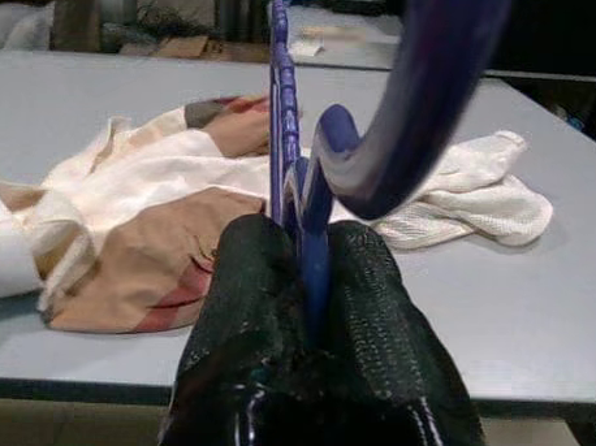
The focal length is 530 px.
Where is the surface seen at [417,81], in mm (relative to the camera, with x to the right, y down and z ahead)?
(11, -14, 52)

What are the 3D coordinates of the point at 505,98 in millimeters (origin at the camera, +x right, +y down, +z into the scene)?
(306, -186, 813)

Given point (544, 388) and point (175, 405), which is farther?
point (544, 388)

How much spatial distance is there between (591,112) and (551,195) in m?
0.609

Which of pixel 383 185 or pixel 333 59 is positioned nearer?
pixel 383 185

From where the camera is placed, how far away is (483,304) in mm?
362

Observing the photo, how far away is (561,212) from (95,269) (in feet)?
1.325

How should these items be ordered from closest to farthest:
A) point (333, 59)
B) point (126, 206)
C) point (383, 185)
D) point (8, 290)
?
point (383, 185)
point (8, 290)
point (126, 206)
point (333, 59)

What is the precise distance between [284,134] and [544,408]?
25.1cm

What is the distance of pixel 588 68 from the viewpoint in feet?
3.085

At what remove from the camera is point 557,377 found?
31.4 cm

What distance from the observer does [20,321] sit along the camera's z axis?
30.0cm

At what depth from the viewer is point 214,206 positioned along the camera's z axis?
36.1cm

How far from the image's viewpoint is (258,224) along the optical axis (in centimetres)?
8.2

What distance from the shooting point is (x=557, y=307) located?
1.220 feet

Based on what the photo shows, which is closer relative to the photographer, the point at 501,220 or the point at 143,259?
the point at 143,259

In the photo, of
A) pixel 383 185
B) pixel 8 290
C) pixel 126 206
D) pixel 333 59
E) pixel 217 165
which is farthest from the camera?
pixel 333 59

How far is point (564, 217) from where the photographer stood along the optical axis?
48.7cm

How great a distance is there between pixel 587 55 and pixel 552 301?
0.719m

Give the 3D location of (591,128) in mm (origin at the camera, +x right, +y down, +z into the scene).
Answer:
(549, -180, 1042)

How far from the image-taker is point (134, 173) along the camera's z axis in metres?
0.387

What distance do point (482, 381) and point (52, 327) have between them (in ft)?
0.788
